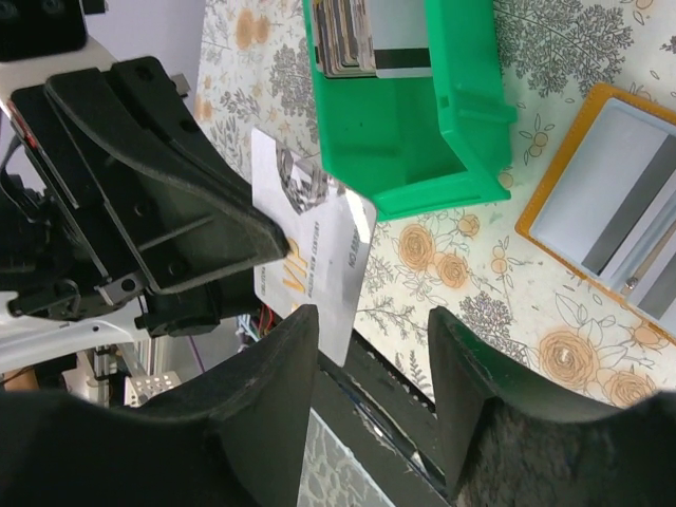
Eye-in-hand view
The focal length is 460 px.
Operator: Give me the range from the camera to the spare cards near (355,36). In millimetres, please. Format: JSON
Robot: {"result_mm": 305}
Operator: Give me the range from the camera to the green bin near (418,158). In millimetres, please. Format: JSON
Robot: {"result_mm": 369}
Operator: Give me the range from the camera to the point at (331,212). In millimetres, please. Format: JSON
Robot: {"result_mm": 142}
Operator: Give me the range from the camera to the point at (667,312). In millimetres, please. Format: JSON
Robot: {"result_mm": 232}
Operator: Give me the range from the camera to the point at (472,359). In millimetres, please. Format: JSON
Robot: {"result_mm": 95}
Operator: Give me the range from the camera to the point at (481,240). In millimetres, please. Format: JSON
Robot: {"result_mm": 332}
